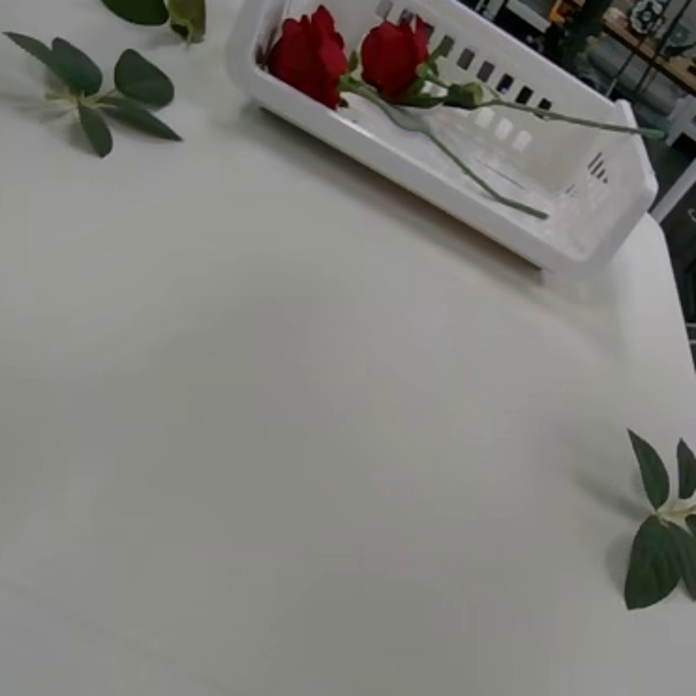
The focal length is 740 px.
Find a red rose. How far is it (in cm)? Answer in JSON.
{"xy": [310, 55], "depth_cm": 58.5}
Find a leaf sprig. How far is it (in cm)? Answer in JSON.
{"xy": [676, 539], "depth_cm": 48.9}
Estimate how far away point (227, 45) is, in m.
0.57
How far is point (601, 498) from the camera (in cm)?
49.1
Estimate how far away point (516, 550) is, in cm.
41.4
